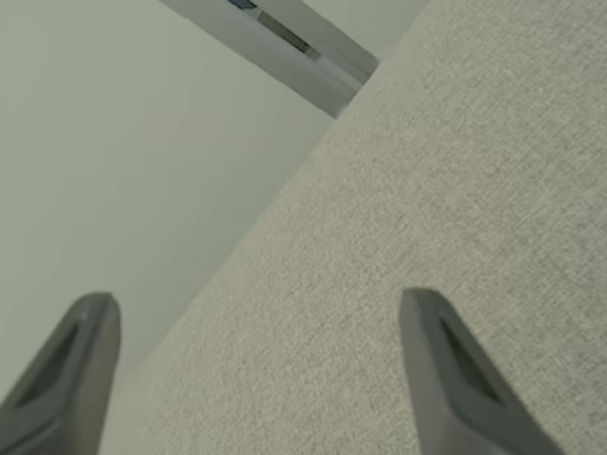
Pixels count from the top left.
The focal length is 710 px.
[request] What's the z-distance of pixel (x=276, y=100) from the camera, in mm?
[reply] ~767 millimeters.
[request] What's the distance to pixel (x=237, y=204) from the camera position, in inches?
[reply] ~32.2 inches.
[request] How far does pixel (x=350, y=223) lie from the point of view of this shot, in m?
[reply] ~0.345 meters.
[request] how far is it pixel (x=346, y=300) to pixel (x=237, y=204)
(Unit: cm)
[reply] ~52.0 centimeters.
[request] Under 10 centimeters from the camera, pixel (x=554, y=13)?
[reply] No.
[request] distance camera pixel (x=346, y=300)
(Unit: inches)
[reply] ~12.2 inches.
